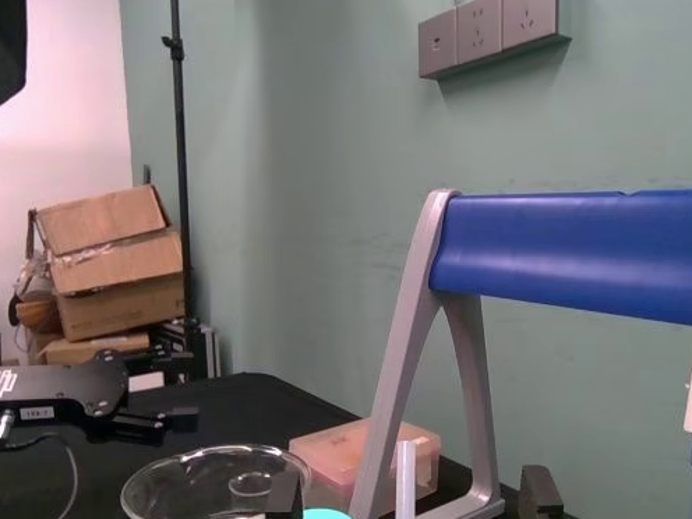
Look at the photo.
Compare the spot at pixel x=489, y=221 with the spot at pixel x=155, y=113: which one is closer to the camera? spot at pixel x=489, y=221
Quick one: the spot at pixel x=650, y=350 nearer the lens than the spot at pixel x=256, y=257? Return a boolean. true
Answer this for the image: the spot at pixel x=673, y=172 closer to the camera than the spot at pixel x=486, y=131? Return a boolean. true
